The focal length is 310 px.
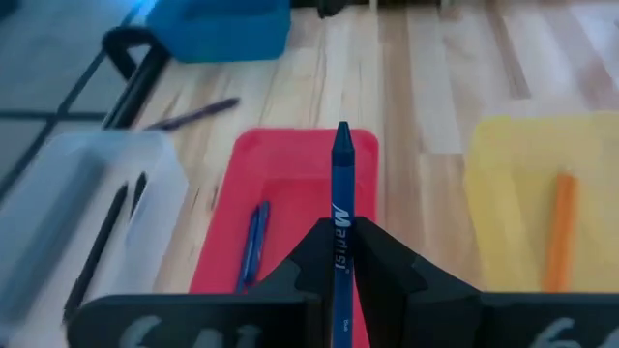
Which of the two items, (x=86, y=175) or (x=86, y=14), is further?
(x=86, y=14)

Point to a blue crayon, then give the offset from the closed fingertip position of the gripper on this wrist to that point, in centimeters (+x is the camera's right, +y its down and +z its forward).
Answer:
(340, 184), offset (-0.2, -1.7, -1.6)

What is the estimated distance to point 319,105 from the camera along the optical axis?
0.39 metres

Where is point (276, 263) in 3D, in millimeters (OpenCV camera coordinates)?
(-33, 79, 285)

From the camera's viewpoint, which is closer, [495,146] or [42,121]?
[495,146]

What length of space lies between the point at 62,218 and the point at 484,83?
49.2 cm

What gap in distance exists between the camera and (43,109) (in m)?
1.77

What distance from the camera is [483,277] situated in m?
0.26

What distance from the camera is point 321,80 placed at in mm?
412

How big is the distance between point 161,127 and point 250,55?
161mm

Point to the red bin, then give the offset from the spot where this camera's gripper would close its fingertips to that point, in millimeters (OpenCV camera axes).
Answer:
(289, 165), offset (-33, -31, 209)

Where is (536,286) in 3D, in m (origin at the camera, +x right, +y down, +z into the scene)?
(0.181, 0.089, 0.251)

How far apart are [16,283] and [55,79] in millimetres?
2223

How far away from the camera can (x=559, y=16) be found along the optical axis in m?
0.43

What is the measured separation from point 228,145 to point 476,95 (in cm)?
29.8

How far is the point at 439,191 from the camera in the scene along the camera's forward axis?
1.002 feet

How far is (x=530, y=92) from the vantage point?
362 mm

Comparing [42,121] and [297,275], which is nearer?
[297,275]

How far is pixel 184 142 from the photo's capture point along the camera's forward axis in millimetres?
378
